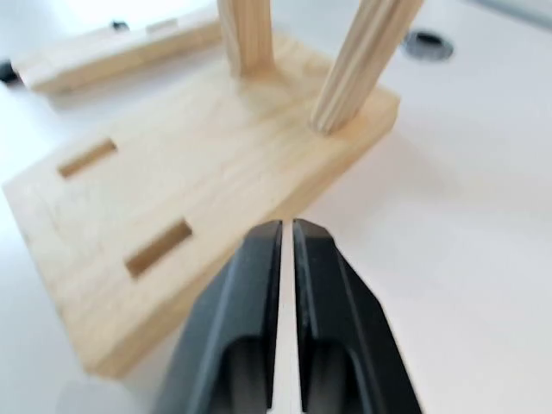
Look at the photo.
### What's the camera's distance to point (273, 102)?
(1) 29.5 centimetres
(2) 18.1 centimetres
2

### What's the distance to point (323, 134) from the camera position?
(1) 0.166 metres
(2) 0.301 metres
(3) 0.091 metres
1

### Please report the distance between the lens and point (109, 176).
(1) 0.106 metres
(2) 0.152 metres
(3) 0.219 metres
2

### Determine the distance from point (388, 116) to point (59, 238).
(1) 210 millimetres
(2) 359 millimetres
1

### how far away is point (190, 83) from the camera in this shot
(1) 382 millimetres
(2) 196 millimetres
2

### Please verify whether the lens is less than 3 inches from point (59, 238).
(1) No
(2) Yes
1

